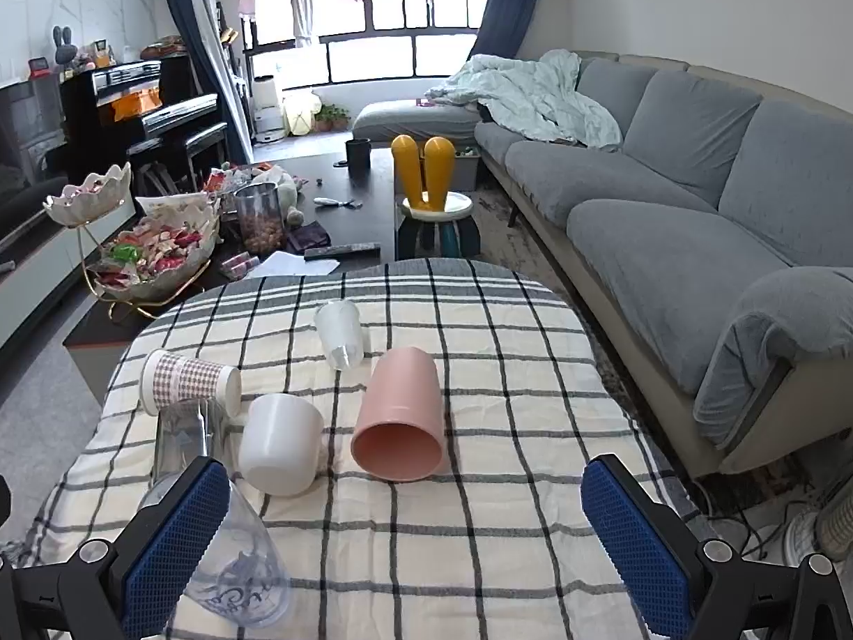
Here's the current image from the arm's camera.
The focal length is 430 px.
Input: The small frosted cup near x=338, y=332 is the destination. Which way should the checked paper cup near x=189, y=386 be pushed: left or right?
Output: Right.
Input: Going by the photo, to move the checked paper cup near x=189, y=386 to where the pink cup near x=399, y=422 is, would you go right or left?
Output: Right.
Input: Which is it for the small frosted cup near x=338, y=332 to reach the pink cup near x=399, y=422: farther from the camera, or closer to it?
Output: Closer.
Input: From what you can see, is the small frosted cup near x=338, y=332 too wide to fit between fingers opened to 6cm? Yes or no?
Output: No.
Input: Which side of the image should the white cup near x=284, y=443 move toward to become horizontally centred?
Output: Right.
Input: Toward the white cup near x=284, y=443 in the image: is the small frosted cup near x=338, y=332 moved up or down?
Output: Down.
